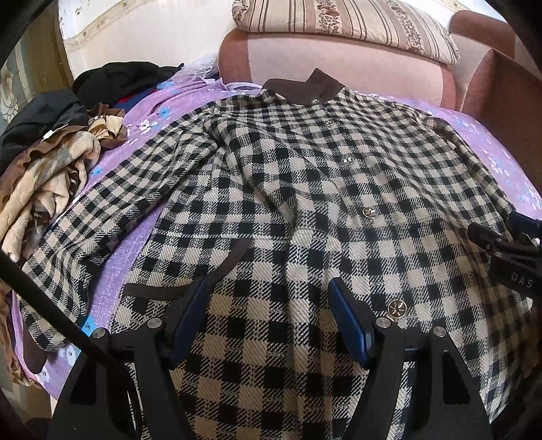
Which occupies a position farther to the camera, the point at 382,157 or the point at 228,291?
the point at 382,157

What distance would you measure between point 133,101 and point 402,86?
82.0cm

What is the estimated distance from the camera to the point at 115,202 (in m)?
0.209

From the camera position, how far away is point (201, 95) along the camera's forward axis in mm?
440

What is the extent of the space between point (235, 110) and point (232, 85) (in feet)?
0.787

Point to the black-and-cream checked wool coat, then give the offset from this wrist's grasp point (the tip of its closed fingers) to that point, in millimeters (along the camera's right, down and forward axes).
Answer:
[305,189], offset (30, -66, 45)

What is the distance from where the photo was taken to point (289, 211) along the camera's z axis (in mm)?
165

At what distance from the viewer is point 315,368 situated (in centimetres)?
9.0

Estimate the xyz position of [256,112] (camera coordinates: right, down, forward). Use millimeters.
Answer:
(-24, -205, 336)

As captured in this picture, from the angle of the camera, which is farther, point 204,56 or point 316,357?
point 204,56

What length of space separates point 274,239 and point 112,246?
0.167 metres

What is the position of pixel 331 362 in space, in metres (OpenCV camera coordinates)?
(0.037, 0.082, 0.102)

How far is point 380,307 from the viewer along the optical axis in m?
0.121

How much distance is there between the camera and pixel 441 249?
0.131 meters

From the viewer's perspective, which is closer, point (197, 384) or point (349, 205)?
point (197, 384)

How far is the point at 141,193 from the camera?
8.50 inches

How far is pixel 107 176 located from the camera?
9.05 inches
